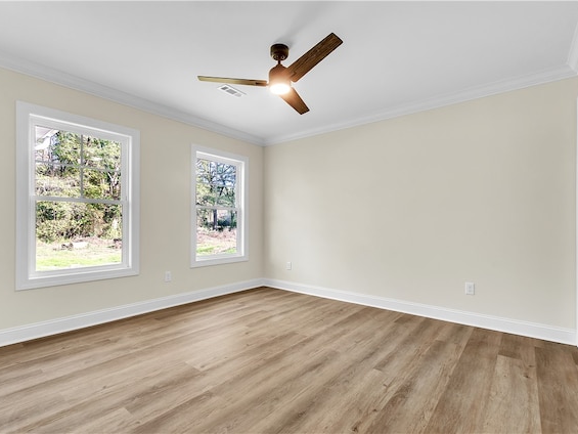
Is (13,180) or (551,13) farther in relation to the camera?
(13,180)

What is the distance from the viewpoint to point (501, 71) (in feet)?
10.0

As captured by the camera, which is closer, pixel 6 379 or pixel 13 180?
pixel 6 379

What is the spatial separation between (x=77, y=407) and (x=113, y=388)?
9.4 inches

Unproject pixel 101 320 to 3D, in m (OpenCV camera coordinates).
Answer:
(-2.09, 1.16, 3.37)

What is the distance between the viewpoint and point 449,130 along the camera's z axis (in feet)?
11.9

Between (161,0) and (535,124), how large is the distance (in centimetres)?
356

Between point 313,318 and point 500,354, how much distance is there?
1801 millimetres

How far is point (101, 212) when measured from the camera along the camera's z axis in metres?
3.50

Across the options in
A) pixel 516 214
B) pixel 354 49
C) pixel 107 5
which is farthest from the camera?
pixel 516 214

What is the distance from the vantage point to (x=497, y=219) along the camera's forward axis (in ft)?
10.9

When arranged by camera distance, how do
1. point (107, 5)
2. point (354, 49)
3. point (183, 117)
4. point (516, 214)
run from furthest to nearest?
point (183, 117) > point (516, 214) > point (354, 49) > point (107, 5)

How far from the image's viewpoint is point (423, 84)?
10.9ft

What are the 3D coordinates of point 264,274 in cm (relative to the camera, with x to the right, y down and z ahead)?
(-45, 104, 550)

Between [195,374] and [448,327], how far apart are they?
269cm

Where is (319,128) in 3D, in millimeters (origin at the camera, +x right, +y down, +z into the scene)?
(470, -1367, 4738)

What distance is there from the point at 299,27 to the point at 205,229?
314 centimetres

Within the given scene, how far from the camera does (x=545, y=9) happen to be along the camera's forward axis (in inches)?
86.4

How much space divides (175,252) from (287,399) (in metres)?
2.75

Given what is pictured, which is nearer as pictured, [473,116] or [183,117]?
[473,116]

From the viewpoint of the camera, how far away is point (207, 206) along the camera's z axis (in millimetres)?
4664

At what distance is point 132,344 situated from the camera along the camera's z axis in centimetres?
279

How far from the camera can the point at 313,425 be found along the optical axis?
5.66 ft
